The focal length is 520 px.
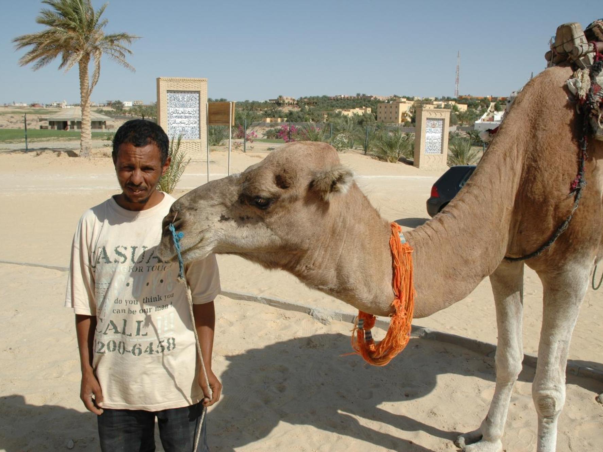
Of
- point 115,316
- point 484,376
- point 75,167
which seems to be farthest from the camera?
point 75,167

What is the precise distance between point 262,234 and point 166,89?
20.1 meters

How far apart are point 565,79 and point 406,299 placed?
193 cm

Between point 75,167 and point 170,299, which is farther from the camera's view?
point 75,167

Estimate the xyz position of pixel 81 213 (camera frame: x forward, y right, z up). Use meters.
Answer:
(13.65, -5.79, 0.32)

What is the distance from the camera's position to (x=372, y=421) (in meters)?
4.36

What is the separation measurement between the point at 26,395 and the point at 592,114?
4.87 meters

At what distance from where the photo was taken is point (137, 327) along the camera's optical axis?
102 inches

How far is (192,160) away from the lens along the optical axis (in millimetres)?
22832

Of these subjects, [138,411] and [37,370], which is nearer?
[138,411]

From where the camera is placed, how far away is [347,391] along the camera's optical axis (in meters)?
4.82

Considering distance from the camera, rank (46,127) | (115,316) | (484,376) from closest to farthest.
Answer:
(115,316)
(484,376)
(46,127)

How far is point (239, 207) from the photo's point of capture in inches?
99.7

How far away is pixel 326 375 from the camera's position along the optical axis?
5.07 metres

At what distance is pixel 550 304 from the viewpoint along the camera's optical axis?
11.5 ft

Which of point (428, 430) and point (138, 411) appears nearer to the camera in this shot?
point (138, 411)

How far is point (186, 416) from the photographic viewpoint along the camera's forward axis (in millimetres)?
2717

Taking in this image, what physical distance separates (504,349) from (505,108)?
1.82 metres

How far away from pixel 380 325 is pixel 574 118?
11.2 ft

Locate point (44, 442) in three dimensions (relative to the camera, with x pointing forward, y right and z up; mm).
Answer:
(3904, -1939, -1637)

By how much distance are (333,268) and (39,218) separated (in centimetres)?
1163

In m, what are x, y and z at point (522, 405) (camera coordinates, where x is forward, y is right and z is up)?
(4.56, 1.95, -1.58)

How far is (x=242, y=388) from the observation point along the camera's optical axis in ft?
15.7
